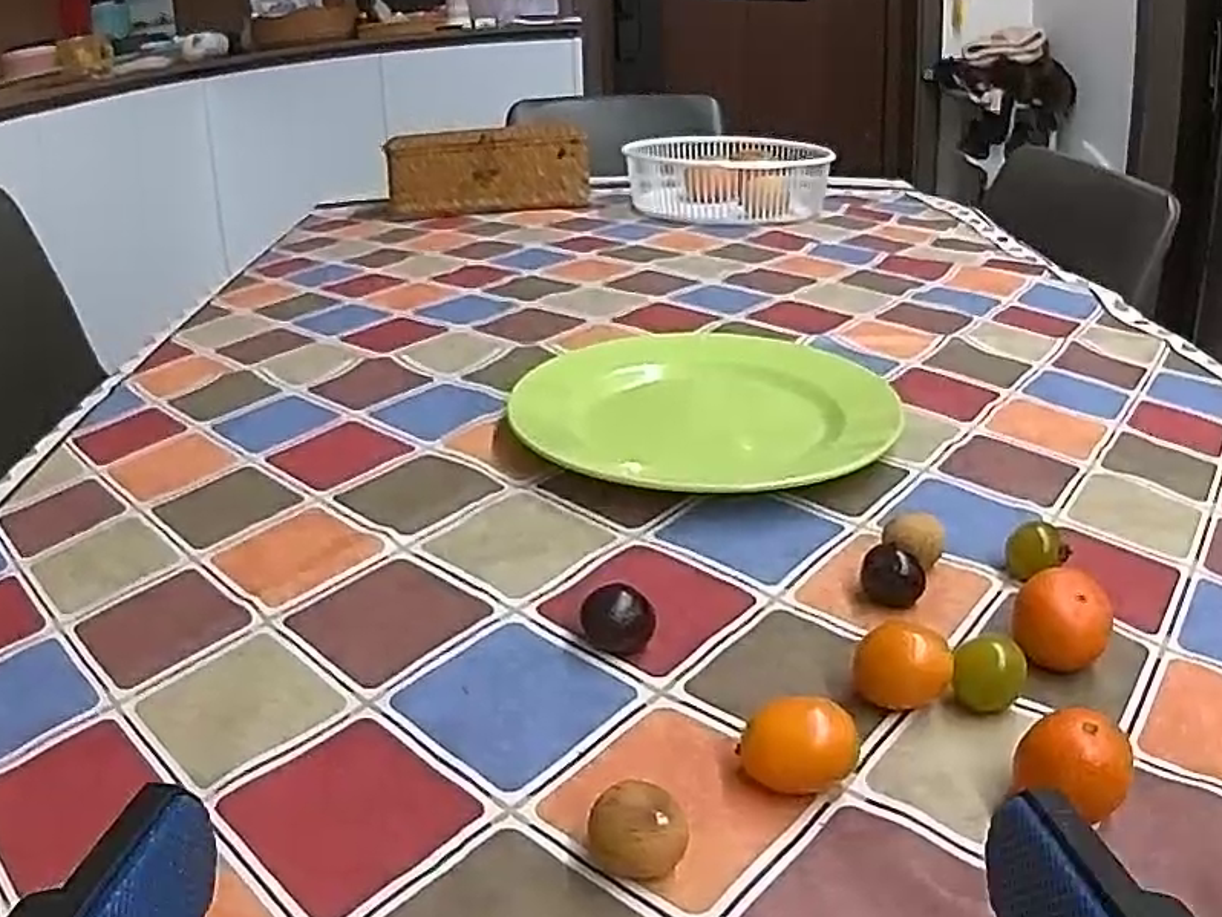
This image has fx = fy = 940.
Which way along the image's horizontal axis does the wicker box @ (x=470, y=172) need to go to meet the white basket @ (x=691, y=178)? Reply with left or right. right
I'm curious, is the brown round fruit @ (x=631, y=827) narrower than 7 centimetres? yes
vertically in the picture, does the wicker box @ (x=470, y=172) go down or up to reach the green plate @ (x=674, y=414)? down
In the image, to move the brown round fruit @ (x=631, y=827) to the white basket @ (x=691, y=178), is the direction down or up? up
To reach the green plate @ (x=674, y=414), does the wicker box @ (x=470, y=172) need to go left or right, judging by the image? right
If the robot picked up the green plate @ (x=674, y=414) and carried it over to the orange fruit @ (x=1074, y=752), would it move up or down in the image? down
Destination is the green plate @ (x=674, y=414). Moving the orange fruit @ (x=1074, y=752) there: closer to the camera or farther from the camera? farther
